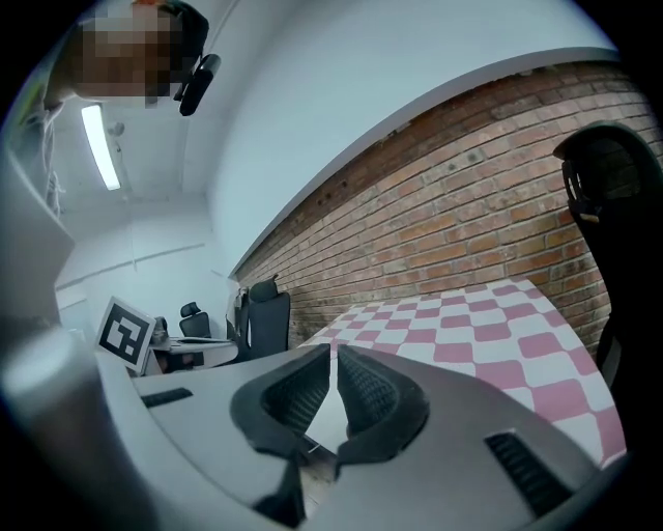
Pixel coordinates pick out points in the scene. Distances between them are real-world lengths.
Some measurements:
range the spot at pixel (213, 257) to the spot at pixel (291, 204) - 236 cm
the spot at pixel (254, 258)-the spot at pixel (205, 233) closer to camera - the spot at pixel (254, 258)
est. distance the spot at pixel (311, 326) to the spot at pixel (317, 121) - 135 cm
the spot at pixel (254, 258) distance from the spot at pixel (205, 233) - 159 cm
